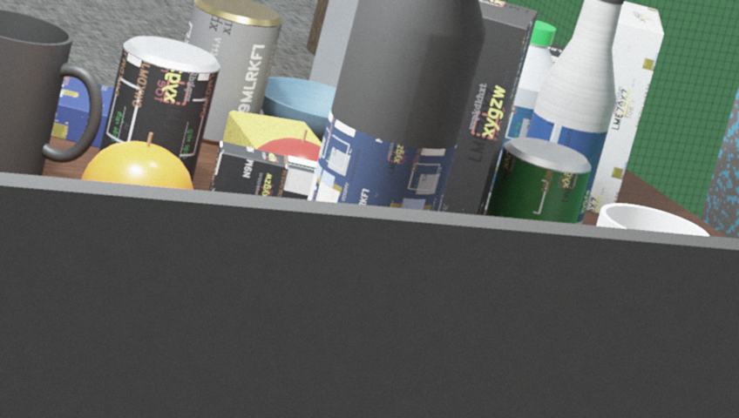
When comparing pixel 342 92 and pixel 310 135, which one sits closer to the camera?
pixel 342 92

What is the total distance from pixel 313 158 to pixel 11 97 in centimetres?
22.7

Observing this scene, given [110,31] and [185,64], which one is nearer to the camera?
[185,64]

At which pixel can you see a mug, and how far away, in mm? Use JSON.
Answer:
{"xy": [37, 93], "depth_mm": 2130}

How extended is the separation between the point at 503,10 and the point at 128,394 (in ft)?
2.215

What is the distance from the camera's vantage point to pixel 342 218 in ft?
4.962

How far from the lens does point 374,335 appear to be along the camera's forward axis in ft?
5.080

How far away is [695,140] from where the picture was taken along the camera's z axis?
4768 mm

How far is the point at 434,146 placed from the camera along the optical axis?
1.934 m

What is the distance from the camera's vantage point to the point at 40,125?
2.144 metres

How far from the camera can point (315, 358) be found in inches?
60.50

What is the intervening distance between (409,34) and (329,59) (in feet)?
7.141

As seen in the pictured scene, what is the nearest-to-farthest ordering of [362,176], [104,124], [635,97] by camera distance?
1. [362,176]
2. [104,124]
3. [635,97]

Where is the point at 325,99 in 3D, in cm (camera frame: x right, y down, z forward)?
(-3.8, -9.4, 252.2)

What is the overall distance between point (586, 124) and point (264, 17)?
294mm

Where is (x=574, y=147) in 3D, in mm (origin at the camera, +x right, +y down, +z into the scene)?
(158, -47, 2257)

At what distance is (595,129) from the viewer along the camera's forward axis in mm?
2258

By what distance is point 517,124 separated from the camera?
2.385 metres
